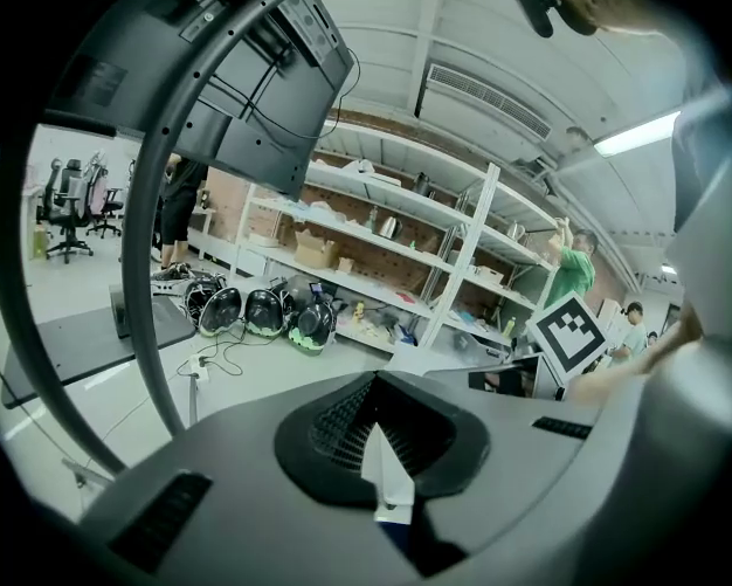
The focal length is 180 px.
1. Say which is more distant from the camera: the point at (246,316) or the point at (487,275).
point at (487,275)
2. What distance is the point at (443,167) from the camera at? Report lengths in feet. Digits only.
4.1
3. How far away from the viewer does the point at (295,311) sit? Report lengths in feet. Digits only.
4.9
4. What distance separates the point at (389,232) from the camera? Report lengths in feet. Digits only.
4.7
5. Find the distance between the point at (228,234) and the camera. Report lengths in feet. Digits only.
7.0
